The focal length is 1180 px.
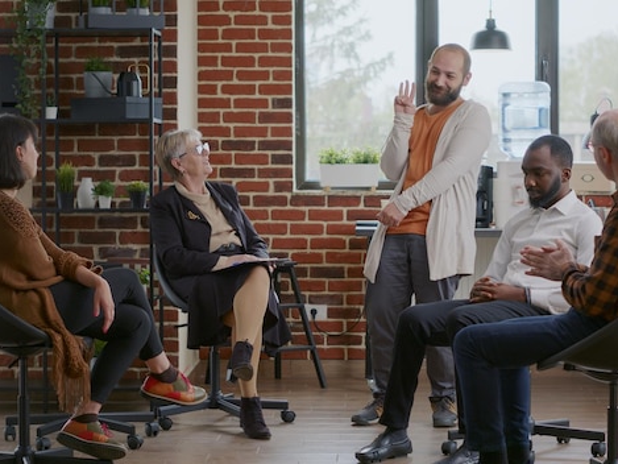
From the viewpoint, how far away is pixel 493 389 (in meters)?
3.49

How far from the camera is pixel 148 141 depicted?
553 centimetres

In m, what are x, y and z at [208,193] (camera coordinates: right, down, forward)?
(-0.42, -0.16, 4.96)

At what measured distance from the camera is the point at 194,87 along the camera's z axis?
614cm

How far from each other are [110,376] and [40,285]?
1.63 ft

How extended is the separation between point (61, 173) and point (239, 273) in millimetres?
1076

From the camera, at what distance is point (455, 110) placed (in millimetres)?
4728

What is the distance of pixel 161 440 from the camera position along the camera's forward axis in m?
4.51

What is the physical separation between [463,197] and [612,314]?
4.80 feet

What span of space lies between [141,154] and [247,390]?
1482 mm

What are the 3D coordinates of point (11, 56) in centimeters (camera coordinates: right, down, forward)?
(-134, -79, 526)

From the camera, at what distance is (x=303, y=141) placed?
6.39 metres

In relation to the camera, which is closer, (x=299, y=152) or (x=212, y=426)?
(x=212, y=426)

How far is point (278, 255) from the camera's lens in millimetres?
6210

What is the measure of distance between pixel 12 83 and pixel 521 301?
261 cm

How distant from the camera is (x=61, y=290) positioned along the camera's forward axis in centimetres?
384

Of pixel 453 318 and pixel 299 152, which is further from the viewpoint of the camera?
pixel 299 152

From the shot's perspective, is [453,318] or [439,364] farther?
[439,364]

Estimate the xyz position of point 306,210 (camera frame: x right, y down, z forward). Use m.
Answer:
(-0.01, -0.12, 6.23)

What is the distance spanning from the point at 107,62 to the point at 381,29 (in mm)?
1610

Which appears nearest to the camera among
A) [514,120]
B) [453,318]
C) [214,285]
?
[453,318]

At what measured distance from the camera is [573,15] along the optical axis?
6.30 meters

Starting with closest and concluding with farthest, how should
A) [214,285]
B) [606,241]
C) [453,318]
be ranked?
[606,241] → [453,318] → [214,285]
